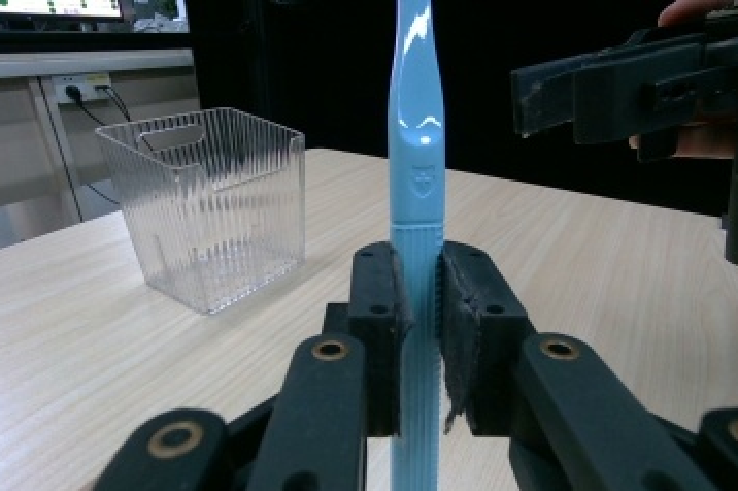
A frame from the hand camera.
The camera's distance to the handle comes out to 0.09 meters.
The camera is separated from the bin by 0.27 meters.
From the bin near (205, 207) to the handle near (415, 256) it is 0.22 meters.
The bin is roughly 0.12 meters across.
